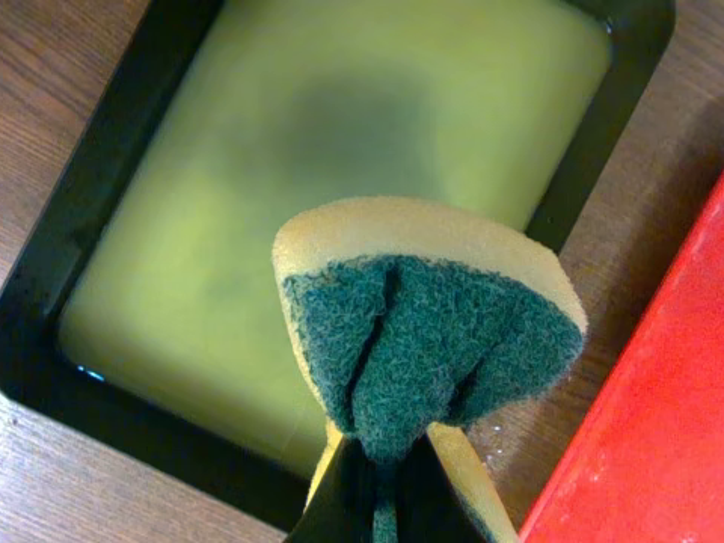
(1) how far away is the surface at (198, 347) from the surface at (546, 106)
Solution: 20.1cm
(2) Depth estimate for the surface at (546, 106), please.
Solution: 22.9cm
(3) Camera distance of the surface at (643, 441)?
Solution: 23.4cm
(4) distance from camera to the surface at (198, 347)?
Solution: 23.4cm
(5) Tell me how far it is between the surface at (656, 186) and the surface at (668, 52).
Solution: 6.7cm
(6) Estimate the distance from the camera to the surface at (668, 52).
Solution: 23.1cm
